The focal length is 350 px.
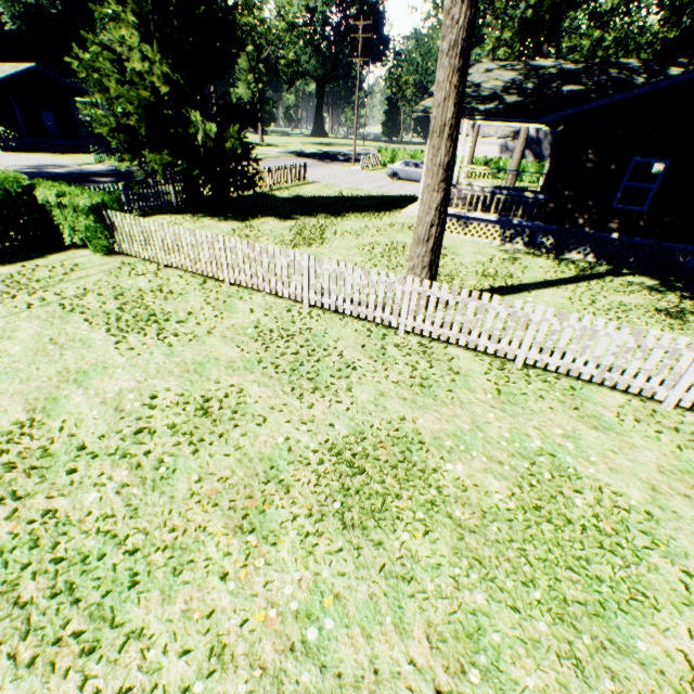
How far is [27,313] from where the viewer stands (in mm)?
7766

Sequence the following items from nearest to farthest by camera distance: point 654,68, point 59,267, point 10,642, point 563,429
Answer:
1. point 10,642
2. point 563,429
3. point 59,267
4. point 654,68

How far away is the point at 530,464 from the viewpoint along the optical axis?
498 cm

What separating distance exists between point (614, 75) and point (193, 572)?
19956 mm

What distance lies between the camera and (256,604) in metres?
3.38

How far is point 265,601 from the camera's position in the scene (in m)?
3.41

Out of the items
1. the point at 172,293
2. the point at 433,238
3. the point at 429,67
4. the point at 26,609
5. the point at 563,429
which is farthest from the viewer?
the point at 429,67

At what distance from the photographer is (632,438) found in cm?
556

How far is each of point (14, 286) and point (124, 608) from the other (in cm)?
930

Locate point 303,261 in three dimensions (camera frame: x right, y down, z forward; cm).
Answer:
(-103, -200, 816)

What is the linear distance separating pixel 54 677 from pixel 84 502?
1.71 meters

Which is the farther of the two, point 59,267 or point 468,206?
point 468,206

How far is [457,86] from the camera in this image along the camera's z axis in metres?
6.48

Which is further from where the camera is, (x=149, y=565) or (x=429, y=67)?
(x=429, y=67)

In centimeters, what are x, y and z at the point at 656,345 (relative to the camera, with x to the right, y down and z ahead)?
(521, -3, 584)

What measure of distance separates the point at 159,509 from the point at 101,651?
4.35ft

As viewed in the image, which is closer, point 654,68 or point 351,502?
point 351,502

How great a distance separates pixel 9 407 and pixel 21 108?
46.9 m

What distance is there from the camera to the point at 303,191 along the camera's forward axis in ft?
75.4

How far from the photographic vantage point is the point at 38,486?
4.30 meters

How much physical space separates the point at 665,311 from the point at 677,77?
6898 mm

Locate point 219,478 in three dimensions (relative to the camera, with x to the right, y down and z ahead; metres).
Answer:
(-1.64, 1.70, 4.48)

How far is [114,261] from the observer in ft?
35.0
